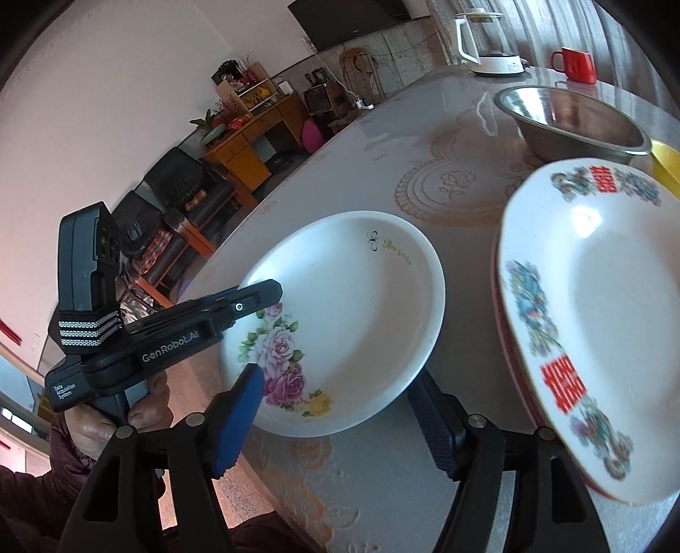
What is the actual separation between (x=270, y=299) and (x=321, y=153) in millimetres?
286

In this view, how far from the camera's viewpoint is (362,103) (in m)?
1.658

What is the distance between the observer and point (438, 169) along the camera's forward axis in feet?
0.688

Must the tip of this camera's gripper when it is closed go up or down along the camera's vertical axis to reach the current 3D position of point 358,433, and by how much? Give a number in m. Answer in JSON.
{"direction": "down", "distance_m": 0.033}

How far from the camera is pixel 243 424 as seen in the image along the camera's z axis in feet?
0.270

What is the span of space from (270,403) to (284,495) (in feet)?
0.187

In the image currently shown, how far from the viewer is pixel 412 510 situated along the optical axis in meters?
0.086

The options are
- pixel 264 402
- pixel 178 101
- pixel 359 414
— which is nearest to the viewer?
pixel 359 414

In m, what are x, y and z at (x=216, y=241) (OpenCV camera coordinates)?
(-1.159, -0.540, 2.351)

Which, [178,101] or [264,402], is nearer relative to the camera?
[264,402]

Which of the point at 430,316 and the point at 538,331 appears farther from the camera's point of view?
the point at 430,316

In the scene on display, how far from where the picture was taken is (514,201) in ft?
0.351

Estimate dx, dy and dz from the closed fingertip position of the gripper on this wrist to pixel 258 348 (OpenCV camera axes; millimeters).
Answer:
(-50, -3, 34)

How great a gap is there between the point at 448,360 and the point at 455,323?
2.2 centimetres

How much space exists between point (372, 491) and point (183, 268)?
2.814 metres

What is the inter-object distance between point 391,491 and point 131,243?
2.738 metres

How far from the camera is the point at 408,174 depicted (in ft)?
0.736

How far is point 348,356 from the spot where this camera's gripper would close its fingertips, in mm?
14

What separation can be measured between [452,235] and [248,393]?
0.155 m

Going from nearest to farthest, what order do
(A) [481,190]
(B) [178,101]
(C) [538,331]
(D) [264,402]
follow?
(C) [538,331]
(D) [264,402]
(A) [481,190]
(B) [178,101]

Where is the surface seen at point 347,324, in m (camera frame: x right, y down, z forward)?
(0.008, 0.016, 0.154)

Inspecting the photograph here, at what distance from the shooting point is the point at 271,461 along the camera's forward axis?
0.130 metres

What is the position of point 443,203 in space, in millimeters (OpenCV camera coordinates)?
(86, -73, 182)

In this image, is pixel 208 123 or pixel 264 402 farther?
pixel 208 123

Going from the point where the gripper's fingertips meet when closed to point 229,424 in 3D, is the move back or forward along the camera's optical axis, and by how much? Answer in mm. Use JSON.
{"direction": "back", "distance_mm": 55}

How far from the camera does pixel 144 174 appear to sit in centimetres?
190.0

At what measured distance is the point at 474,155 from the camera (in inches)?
7.86
